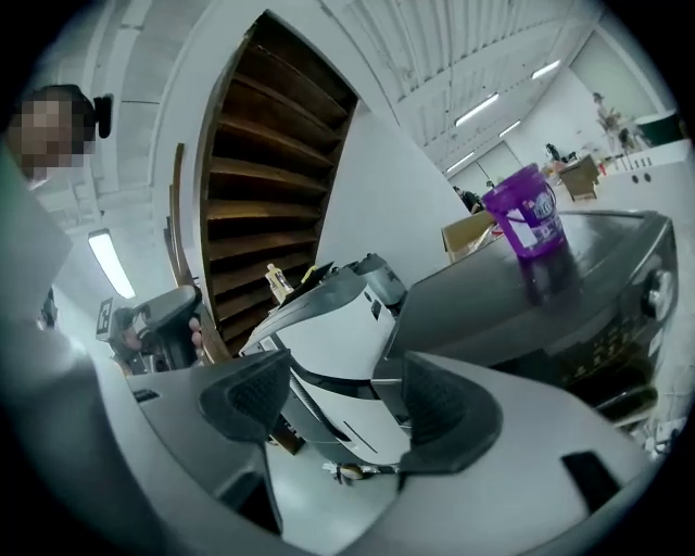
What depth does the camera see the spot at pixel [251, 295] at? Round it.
146cm

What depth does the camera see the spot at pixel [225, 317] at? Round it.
120cm

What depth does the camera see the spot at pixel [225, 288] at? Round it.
112cm

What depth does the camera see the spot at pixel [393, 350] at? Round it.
32cm

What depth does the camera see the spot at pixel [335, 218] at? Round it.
171cm

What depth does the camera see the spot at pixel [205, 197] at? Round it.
71cm

